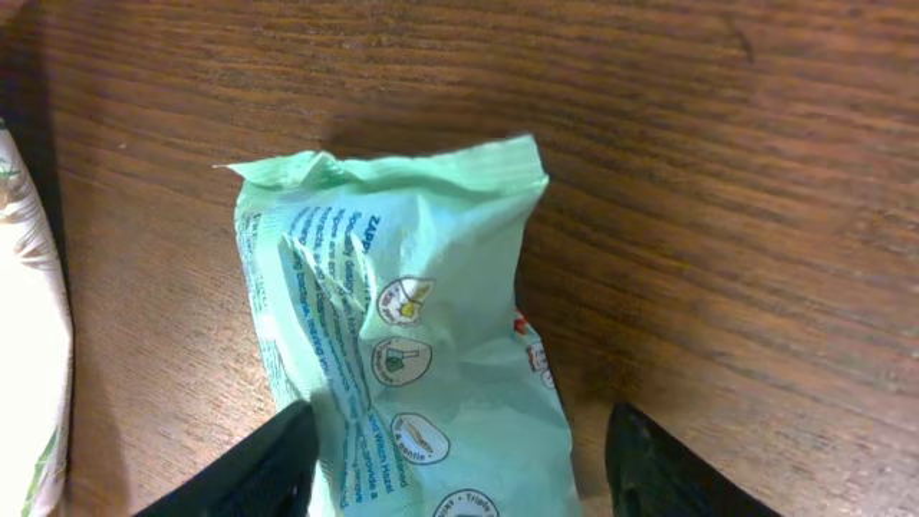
You're trying to reach the teal packet @ <378, 239>. Move left or right?
1. left
2. right

1. left

How much do I need to move up or down, in my own frame, to center the gripper on the teal packet @ <378, 239>?
1. down: 0.042 metres
2. up: 0.042 metres

2. up: 0.042 metres

